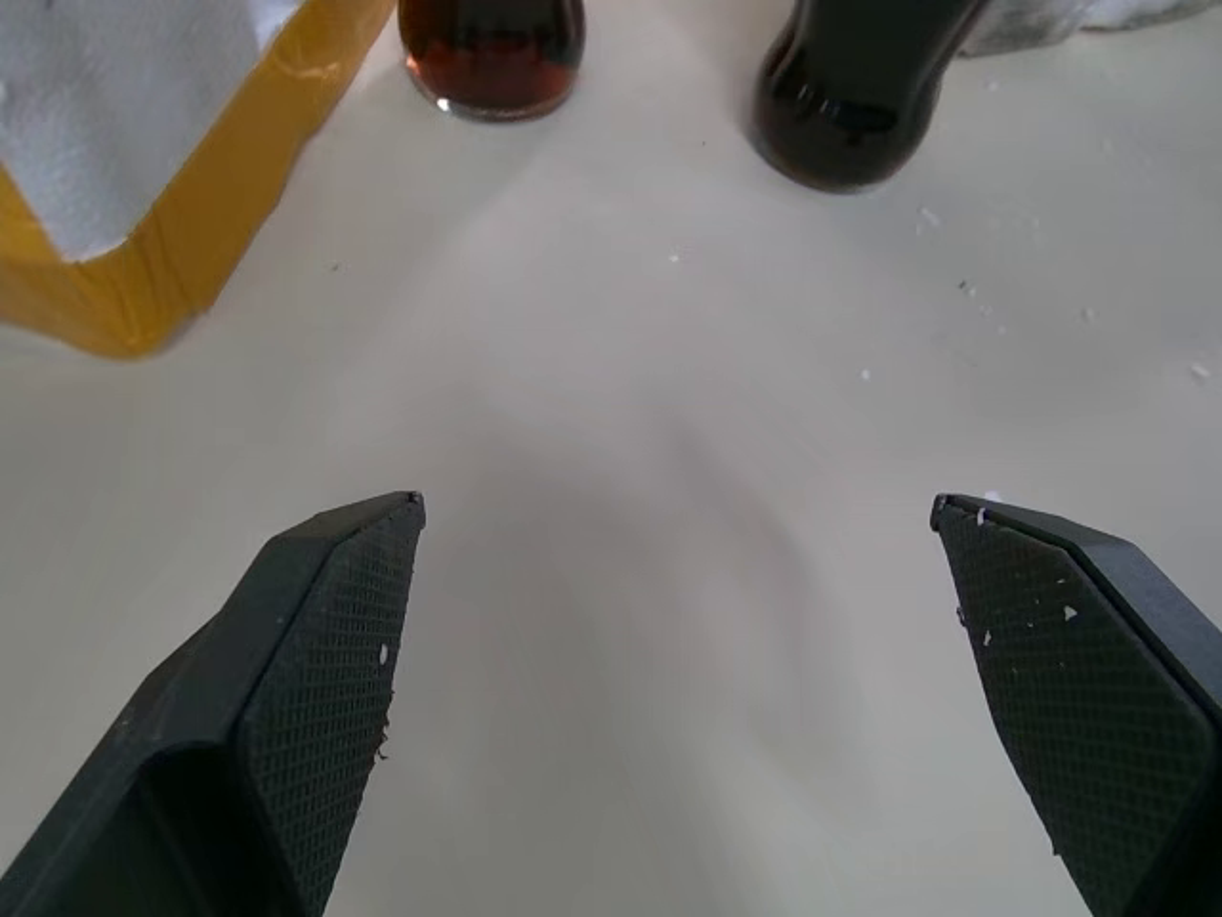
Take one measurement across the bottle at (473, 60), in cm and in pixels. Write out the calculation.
Physical size ≈ 5.2 cm
Edge pixels: (407, 60), (579, 60)
Size in pixels = 579 - 407 = 172 px
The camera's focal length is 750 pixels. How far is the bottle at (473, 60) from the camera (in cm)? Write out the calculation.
Depth = focal length · physical size / size in pixels = 750 · 5.2 / 172 = 22.7 cm
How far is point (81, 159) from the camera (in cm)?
14.5
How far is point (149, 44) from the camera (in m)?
0.154
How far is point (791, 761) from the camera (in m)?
0.156
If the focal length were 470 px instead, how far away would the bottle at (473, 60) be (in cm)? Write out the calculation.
Depth = focal length · physical size / size in pixels = 470 · 5.2 / 172 = 14.2 cm
